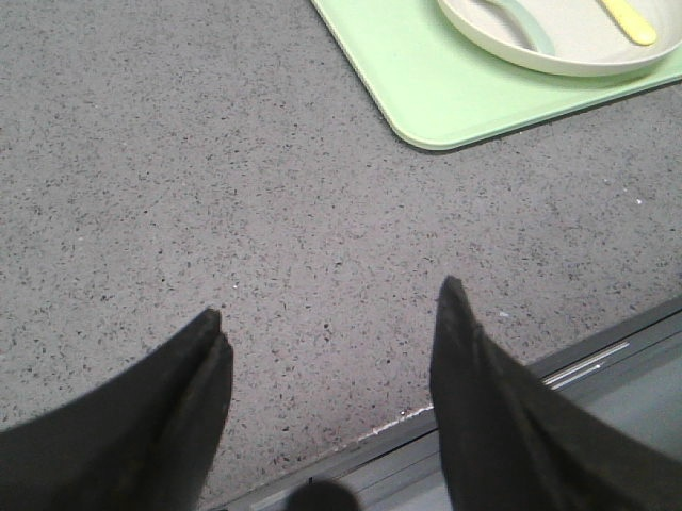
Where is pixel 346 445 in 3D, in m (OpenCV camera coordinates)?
(0.002, 0.107, 0.263)

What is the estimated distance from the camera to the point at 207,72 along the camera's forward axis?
412 millimetres

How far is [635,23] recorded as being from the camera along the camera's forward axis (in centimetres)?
45.7

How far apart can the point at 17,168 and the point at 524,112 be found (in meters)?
0.362

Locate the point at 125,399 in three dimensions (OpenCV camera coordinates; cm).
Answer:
(-3.2, 2.5, 7.8)

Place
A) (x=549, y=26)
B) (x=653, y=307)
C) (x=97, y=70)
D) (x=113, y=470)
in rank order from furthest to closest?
(x=549, y=26) > (x=97, y=70) > (x=653, y=307) > (x=113, y=470)

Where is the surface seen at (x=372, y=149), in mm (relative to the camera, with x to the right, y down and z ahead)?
(22, -59, 376)

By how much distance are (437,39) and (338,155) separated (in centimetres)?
15.6

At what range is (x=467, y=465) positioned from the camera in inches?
3.80

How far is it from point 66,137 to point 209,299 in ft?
0.554

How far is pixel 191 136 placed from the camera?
0.374 meters

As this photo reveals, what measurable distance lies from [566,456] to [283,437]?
21.7 cm

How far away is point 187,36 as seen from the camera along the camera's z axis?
0.436 m

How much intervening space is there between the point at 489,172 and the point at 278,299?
174mm

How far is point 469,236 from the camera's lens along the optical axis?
33.7 cm

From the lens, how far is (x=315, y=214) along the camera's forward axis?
0.342m

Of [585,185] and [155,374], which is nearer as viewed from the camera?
[155,374]

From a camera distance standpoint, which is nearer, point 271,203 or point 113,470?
point 113,470

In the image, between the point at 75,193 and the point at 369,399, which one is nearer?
the point at 369,399

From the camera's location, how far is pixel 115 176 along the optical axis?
0.351m

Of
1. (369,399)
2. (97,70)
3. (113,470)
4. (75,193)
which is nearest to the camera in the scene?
(113,470)

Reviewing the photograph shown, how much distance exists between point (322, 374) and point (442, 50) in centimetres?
29.1

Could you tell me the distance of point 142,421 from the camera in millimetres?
74
